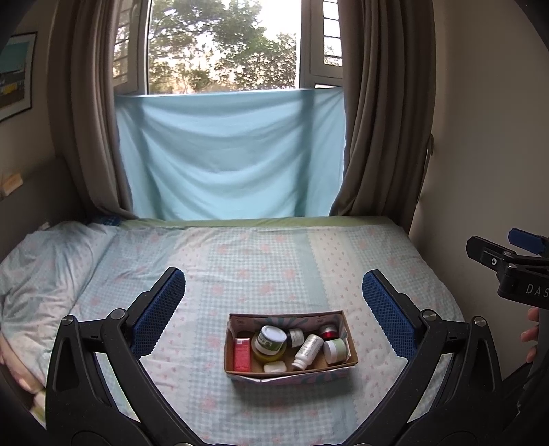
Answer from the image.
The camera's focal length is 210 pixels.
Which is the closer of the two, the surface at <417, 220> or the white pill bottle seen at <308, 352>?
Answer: It's the white pill bottle seen at <308, 352>.
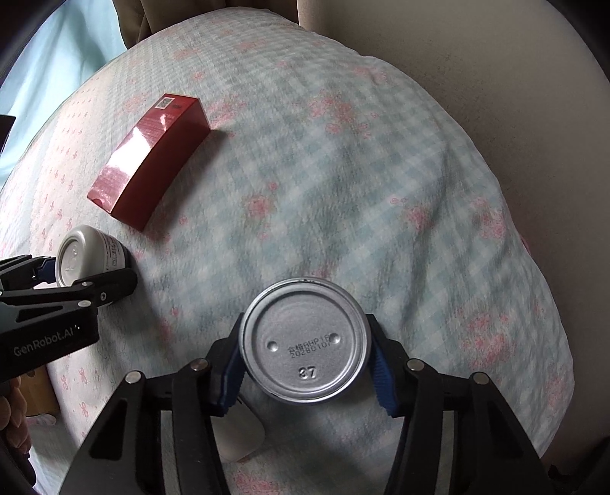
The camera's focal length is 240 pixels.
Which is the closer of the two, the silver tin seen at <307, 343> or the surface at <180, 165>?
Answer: It's the silver tin seen at <307, 343>.
